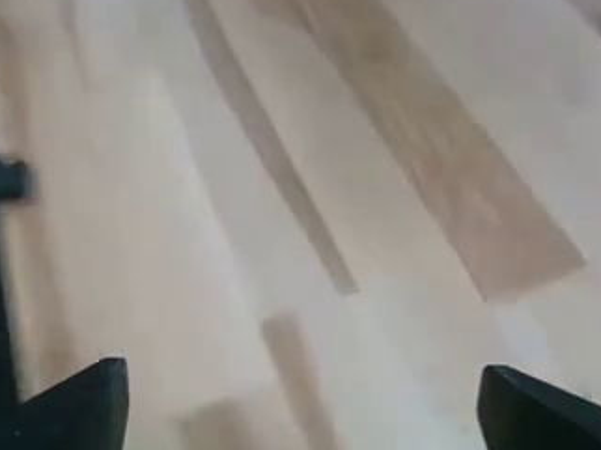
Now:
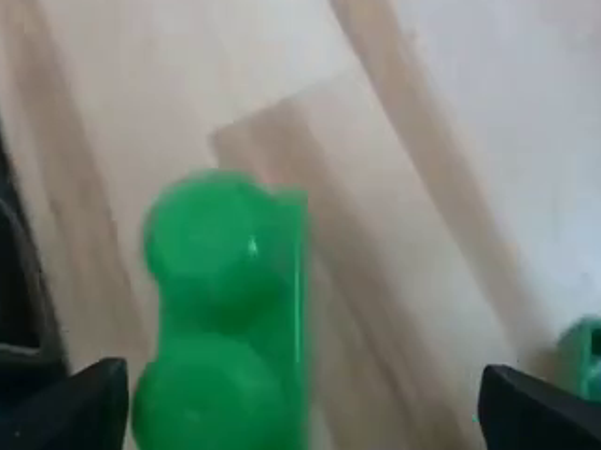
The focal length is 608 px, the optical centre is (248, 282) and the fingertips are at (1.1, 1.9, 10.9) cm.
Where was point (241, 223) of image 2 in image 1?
out of view
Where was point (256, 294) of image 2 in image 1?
out of view
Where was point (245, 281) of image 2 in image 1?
out of view
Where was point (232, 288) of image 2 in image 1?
out of view
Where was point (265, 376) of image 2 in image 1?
out of view
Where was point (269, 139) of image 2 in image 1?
[215, 429]
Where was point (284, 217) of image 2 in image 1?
out of view
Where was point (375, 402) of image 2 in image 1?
out of view
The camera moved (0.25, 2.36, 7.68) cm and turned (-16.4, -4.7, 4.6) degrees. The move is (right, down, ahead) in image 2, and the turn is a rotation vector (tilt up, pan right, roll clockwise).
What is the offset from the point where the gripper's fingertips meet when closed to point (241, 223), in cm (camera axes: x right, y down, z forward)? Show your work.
Match in image 1: out of view, so can't triangulate
Depth ≈ 11.3 cm
Right of the camera = (x - centre x) · depth / focal length = (241 - 248) · 11.3 / 608 = -0.1 cm
Down from the camera = (y - centre y) · depth / focal length = (223 - 282) · 11.3 / 608 = -1.1 cm
Offset = (right, down, depth) - fingertips = (-0.1, -1.1, 11.3) - (1.1, 1.9, 10.9) = (-1.2, -3.0, 0.4) cm
Would closing now pinch that exact spot? no
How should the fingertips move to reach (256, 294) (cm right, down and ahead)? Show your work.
Match in image 1: out of view, so can't triangulate
Depth ≈ 11.6 cm
Right of the camera = (x - centre x) · depth / focal length = (256 - 248) · 11.6 / 608 = 0.2 cm
Down from the camera = (y - centre y) · depth / focal length = (294 - 282) · 11.6 / 608 = 0.2 cm
Offset = (right, down, depth) - fingertips = (0.2, 0.2, 11.6) - (1.1, 1.9, 10.9) = (-0.9, -1.7, 0.7) cm
Would closing now pinch that exact spot? maybe
